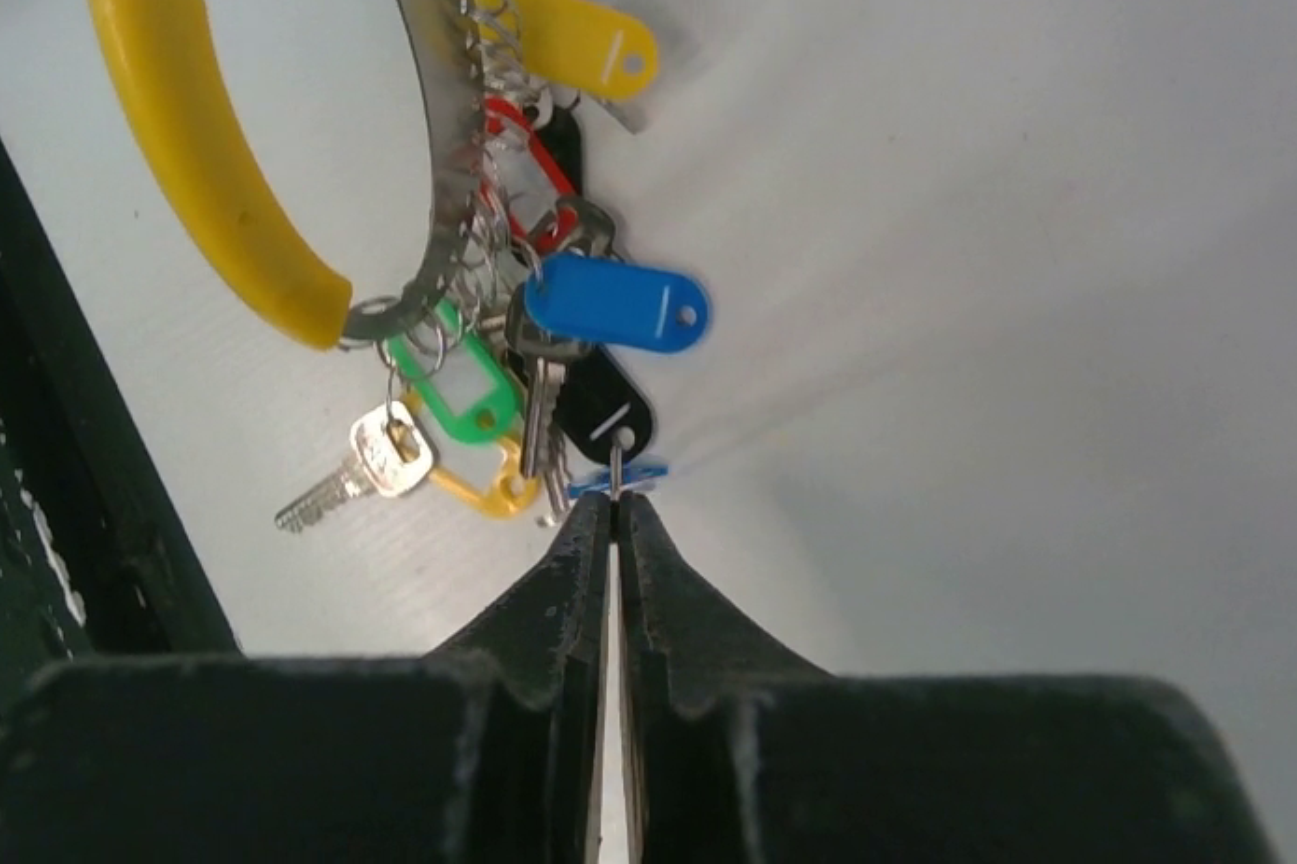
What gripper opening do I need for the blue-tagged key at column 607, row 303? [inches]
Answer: 0.9 inches
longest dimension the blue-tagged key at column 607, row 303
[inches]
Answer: 1.9 inches
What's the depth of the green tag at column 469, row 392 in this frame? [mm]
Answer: 221 millimetres
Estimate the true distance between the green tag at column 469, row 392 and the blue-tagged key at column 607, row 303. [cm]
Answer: 4.6 centimetres
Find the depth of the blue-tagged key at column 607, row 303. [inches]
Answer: 8.3 inches
